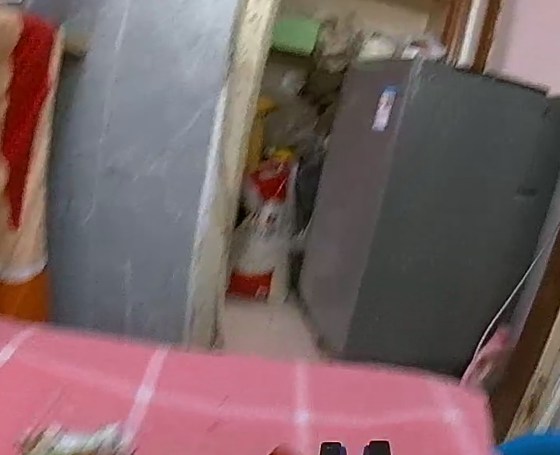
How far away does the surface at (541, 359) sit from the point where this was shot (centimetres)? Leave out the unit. 90.0
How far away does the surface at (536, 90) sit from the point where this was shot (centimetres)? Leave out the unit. 109.3
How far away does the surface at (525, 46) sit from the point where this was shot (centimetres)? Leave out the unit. 146.0
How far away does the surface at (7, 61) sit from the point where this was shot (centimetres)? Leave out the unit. 39.3
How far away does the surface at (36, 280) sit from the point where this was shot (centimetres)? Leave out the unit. 52.5
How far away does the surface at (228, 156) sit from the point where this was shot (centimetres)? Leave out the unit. 70.8
